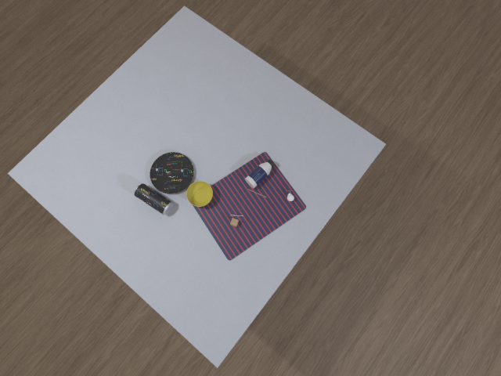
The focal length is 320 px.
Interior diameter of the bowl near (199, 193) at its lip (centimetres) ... 8.9 centimeters
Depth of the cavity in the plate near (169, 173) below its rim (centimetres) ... 1.1 centimeters
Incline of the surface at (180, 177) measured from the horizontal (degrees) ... 0 degrees
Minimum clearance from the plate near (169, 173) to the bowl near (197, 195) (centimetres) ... 2.1 centimeters
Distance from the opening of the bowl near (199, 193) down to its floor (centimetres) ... 3.7 centimeters
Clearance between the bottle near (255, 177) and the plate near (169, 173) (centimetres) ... 18.7 centimeters
